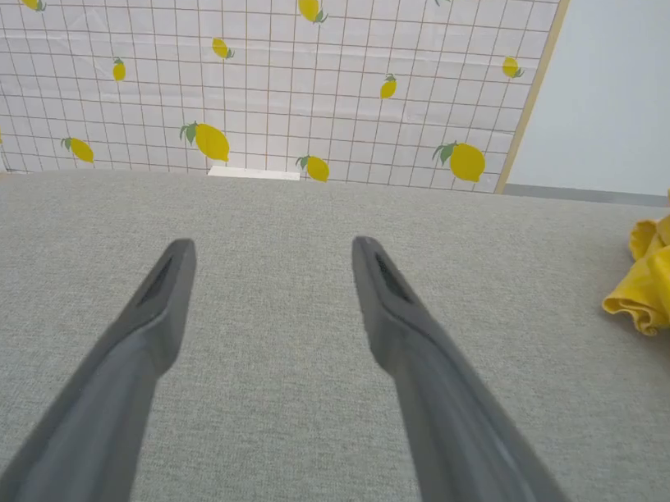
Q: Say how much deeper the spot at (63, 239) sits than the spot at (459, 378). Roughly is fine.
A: Estimated 221 mm.
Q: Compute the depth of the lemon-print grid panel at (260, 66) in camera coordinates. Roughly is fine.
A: Its depth is about 802 mm.
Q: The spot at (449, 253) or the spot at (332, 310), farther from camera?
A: Probably the spot at (449, 253).
